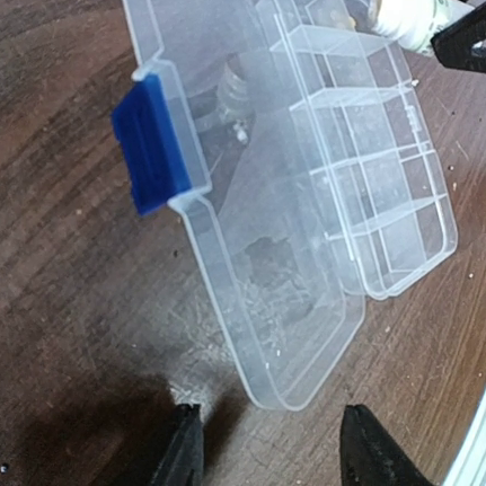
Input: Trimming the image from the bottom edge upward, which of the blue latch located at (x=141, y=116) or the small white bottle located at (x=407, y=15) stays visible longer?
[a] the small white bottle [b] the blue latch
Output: [a]
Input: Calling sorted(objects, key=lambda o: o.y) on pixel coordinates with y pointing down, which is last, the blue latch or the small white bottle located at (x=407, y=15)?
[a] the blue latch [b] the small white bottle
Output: [a]
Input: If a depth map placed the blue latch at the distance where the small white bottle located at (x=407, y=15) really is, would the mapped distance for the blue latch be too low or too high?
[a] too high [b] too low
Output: [a]
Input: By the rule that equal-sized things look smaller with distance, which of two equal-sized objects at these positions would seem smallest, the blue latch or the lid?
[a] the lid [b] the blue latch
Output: [a]
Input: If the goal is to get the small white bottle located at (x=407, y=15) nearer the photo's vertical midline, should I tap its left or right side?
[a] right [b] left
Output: [a]
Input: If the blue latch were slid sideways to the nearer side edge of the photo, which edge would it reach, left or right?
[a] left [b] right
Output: [a]
